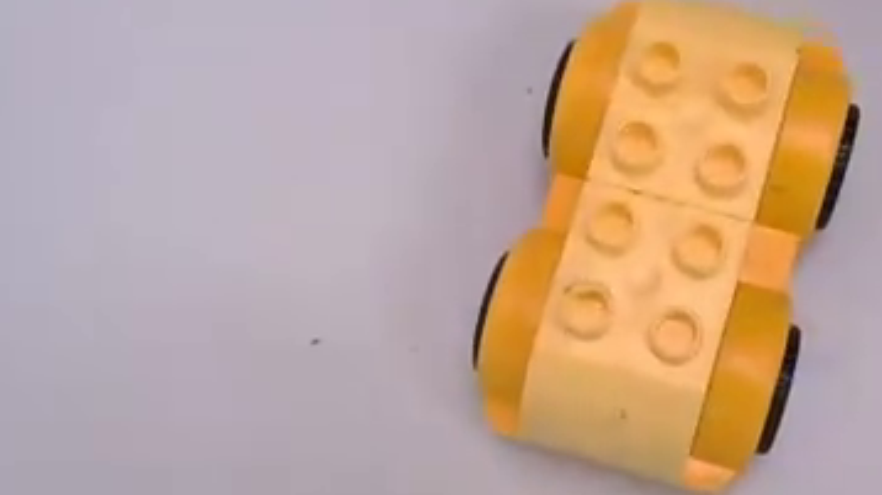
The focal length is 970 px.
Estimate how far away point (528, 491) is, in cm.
20.6
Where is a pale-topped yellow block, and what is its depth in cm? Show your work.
Pixel: (691, 131)
Endpoints: (616, 81), (779, 128)
Size in pixels = sqrt((779 - 616)**2 + (128 - 81)**2) = 170 px
Real size ~ 3.1 cm
Depth = focal length * real size / size in pixels = 970 * 3.1 / 170 = 17.7 cm
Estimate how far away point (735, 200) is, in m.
0.173
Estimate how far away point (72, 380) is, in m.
0.218
